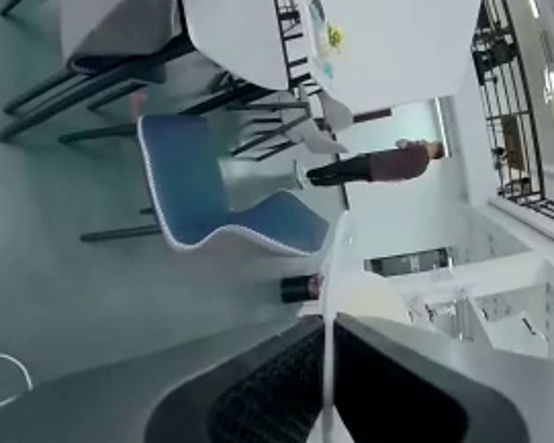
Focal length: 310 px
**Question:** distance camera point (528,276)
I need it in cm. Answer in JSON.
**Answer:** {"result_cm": 229}

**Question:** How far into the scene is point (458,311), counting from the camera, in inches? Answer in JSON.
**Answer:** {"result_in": 99}

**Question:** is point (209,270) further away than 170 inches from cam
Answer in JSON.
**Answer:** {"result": false}

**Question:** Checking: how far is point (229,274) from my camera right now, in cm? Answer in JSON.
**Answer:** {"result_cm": 196}

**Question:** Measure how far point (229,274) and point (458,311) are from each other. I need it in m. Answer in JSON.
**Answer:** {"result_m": 2.05}

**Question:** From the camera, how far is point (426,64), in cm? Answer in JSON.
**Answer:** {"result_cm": 300}

